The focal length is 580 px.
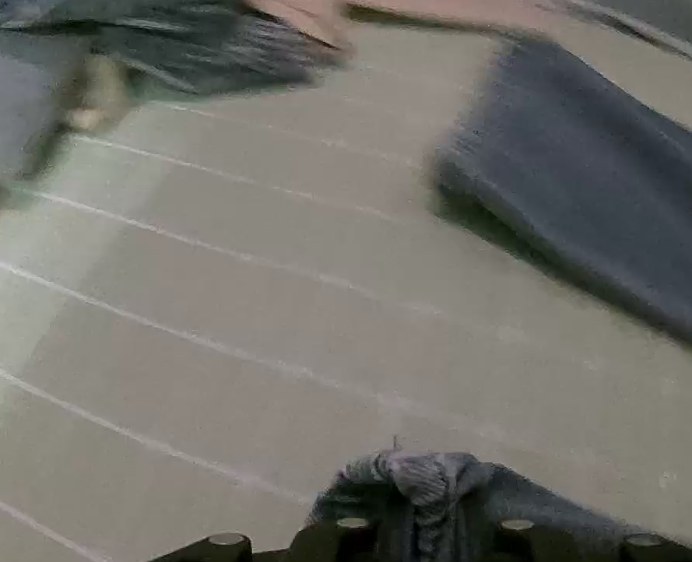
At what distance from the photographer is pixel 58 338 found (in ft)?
0.68

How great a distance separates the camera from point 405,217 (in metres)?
0.26

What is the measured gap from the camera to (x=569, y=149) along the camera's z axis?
300 mm

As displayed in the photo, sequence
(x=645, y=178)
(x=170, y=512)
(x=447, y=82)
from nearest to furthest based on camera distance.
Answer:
(x=170, y=512)
(x=645, y=178)
(x=447, y=82)

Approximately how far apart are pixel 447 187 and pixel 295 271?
87mm

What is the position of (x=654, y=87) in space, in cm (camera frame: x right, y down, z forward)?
(22.0, -15.2, 37.7)

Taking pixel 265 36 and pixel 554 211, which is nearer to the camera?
pixel 554 211

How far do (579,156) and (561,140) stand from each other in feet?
0.05

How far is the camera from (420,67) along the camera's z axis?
351 mm

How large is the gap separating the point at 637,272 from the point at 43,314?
253 mm

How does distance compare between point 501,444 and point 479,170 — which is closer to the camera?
point 501,444

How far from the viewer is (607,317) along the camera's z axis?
227 millimetres

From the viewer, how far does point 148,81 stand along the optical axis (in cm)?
32.6

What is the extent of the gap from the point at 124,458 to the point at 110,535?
0.087 ft

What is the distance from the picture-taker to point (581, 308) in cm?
22.9

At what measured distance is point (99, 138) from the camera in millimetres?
289

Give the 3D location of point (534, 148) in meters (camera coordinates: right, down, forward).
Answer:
(0.097, -0.073, 0.296)

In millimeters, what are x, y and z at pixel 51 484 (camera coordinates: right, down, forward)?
(-100, 62, 169)

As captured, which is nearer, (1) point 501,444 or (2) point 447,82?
(1) point 501,444

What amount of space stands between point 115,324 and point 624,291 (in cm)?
20.7

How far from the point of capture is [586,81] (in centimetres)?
33.0

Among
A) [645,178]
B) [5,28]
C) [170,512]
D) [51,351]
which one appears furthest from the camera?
[645,178]

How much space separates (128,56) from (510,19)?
27.7 cm
